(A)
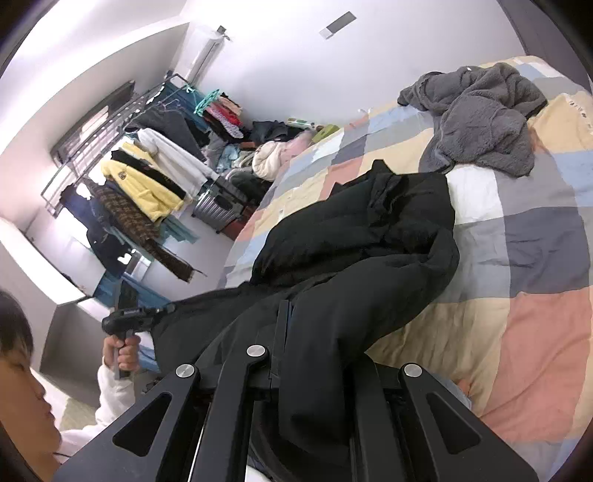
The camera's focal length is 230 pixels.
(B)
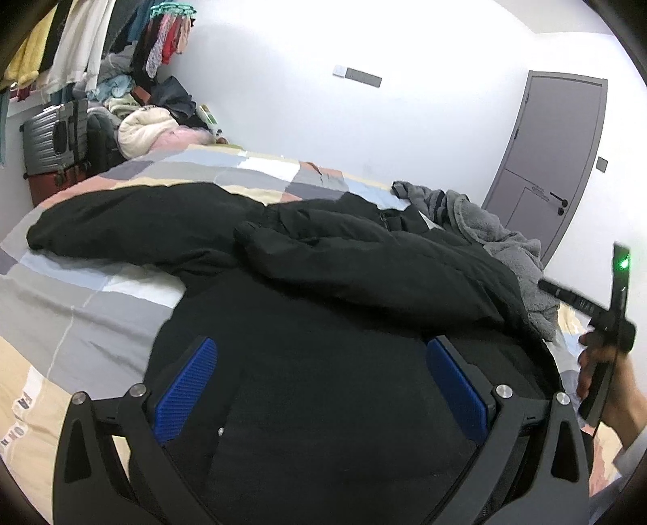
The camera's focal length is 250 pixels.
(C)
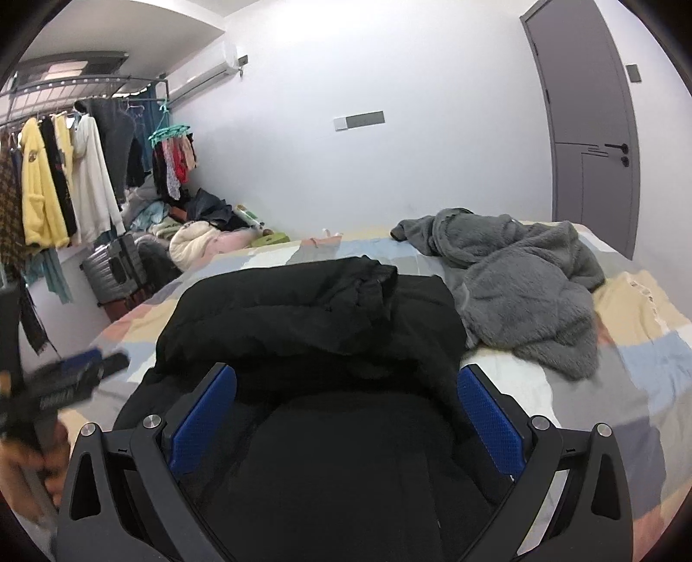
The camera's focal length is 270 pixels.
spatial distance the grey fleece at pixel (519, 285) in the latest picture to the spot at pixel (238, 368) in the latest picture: 0.40 metres
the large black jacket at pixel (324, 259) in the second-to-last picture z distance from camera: 0.26 metres
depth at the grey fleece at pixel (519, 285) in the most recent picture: 0.33 metres
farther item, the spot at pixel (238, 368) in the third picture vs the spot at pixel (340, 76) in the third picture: The spot at pixel (340, 76) in the third picture
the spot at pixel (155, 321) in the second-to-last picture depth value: 0.21 metres
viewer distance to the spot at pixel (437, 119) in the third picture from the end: 0.50 metres
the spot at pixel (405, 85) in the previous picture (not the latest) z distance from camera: 1.25 metres
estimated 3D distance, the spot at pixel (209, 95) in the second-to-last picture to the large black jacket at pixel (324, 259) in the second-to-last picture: 1.71 metres
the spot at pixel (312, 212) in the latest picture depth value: 1.76 metres
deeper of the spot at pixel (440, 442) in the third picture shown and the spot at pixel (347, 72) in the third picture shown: The spot at pixel (347, 72) in the third picture shown
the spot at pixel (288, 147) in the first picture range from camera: 1.83 metres
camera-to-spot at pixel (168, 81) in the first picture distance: 1.58 metres
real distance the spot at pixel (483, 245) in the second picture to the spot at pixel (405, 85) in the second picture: 1.33 metres
